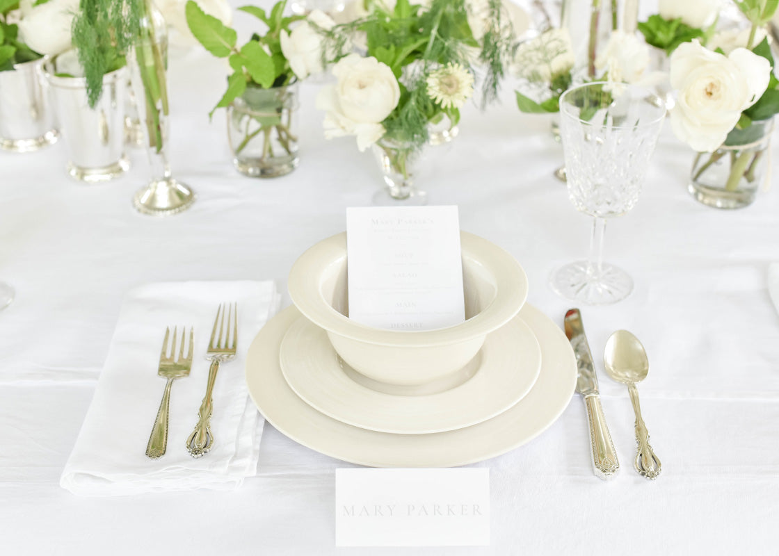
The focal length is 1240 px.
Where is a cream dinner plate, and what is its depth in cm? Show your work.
Position in the image: (412, 444)
Edges: (258, 406), (566, 404)
Apparent size = sqrt((566 - 258)^2 + (406 - 404)^2) = 308 px
Physical size: about 24.0 cm
Depth = focal length * physical size / apparent size = 1240 * 24.0 / 308 = 96.6 cm
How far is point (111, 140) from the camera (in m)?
1.41
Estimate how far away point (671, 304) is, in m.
1.19
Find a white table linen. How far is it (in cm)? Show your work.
Position in the image: (142, 394)
Edges: (115, 495), (229, 282)
Apparent size = sqrt((229 - 115)^2 + (495 - 282)^2) = 242 px
Physical size: about 19.9 cm
Depth = focal length * physical size / apparent size = 1240 * 19.9 / 242 = 102.0 cm
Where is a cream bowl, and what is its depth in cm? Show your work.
Position in the image: (410, 347)
Edges: (304, 314), (517, 311)
Apparent size = sqrt((517 - 304)^2 + (314 - 311)^2) = 213 px
Physical size: about 16.4 cm
Depth = focal length * physical size / apparent size = 1240 * 16.4 / 213 = 95.5 cm
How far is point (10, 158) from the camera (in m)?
1.46
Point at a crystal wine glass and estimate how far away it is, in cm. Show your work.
Position in the image: (604, 175)
Edges: (588, 303), (615, 83)
Apparent size = sqrt((615 - 588)^2 + (303 - 83)^2) = 222 px
Physical size: about 20.7 cm
Depth = focal length * physical size / apparent size = 1240 * 20.7 / 222 = 115.6 cm
